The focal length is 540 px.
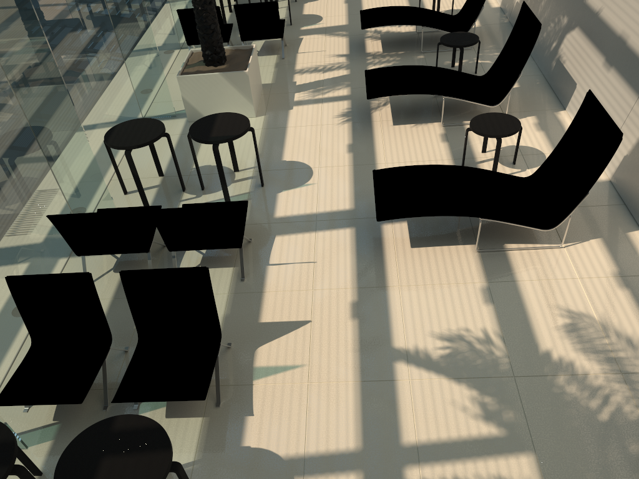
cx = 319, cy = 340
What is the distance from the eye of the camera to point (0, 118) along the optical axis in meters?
4.82

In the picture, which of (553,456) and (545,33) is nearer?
(553,456)

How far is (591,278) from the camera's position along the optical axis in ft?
16.4

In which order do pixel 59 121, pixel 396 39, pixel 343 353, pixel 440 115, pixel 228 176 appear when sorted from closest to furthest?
pixel 343 353, pixel 59 121, pixel 228 176, pixel 440 115, pixel 396 39

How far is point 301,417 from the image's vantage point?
4214 mm

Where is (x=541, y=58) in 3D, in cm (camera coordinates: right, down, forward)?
(333, -422, 813)

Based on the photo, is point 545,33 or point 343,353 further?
point 545,33

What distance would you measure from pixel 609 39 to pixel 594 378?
4.56 metres

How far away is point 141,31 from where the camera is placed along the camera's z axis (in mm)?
7230

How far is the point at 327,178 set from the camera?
655 cm

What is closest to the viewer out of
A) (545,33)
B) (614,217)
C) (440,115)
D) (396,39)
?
(614,217)

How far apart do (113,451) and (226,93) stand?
19.7ft

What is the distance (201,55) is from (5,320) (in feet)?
17.2

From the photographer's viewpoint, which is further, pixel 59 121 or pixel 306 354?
pixel 59 121

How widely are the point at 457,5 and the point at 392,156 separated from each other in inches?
227

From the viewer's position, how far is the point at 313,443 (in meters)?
4.05

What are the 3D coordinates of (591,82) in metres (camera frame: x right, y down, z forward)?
(3.33, -3.17, 6.67)

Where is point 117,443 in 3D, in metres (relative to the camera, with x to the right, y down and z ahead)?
(-1.21, 0.61, 3.26)

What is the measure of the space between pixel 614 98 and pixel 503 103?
5.50 feet

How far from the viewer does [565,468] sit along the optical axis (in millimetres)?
3748

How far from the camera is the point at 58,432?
431cm

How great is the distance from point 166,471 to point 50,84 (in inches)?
155

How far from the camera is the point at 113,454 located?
321 centimetres
